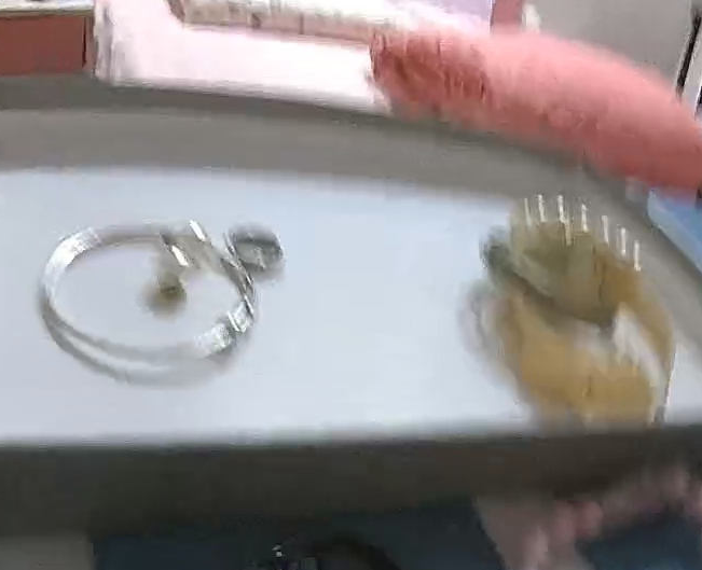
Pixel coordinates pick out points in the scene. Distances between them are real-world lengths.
If I drew a straight line from the spot at pixel (x=553, y=98) to the spot at pixel (x=508, y=86), how long would it be? Roughly is fine.
It's about 10 centimeters.
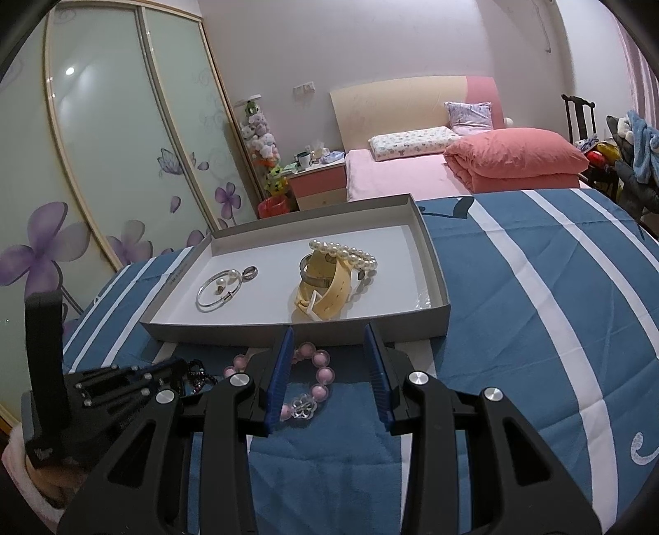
If I drew a straight line from the spot at pixel (x=432, y=267) to the spot at pixel (x=279, y=58), how long would it be? Roughly is fine.
It's about 229 centimeters.
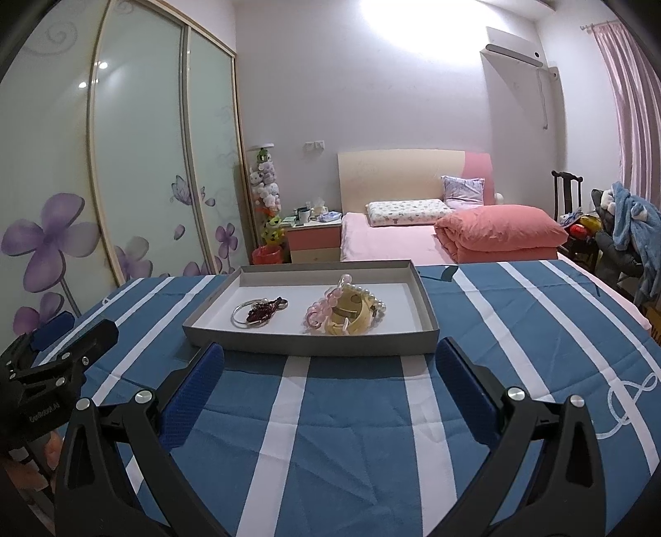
If I drew a straight line from the spot at pixel (x=220, y=112) to the spot at pixel (x=432, y=207), how long would it be? Roughly is fine.
It's about 193 centimeters.
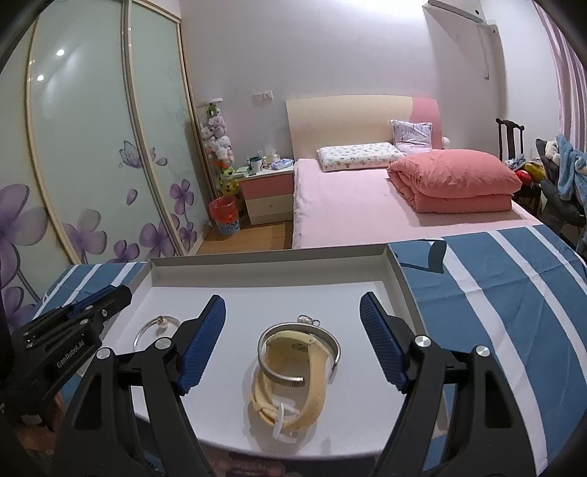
If I drew a straight line from the spot at pixel (x=130, y=240) to the spot at pixel (x=376, y=374), how long would it be? Roughly is fine.
It's about 138 centimeters.
